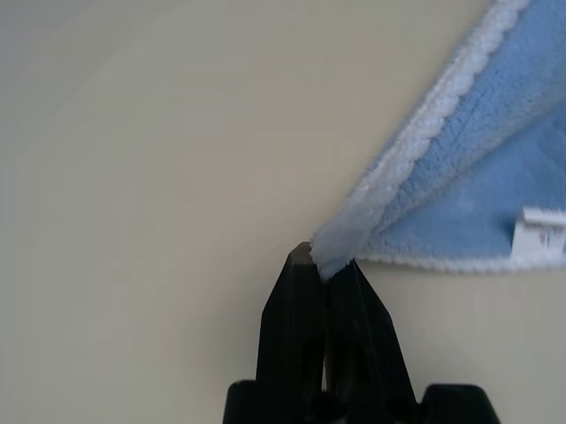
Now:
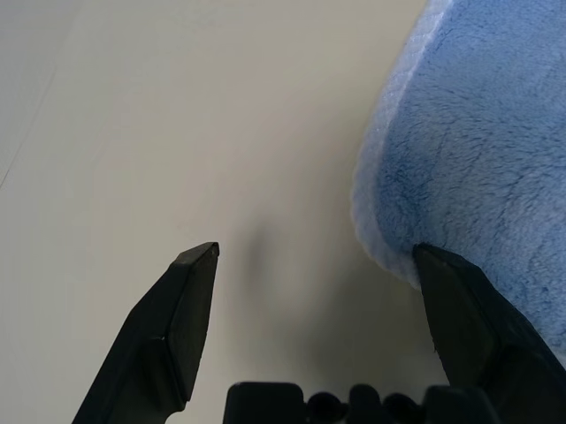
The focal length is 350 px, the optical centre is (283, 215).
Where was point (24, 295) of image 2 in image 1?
out of view
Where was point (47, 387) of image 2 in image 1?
out of view
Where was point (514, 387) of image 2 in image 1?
on the gripper
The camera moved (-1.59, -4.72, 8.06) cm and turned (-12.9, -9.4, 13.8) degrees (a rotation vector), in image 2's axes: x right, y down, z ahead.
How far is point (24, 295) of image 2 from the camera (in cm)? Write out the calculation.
Same point in image 1: out of view, so can't triangulate
Estimated depth: about 28.3 cm
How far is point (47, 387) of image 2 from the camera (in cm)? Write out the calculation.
Same point in image 1: out of view, so can't triangulate
Estimated depth: about 25.6 cm
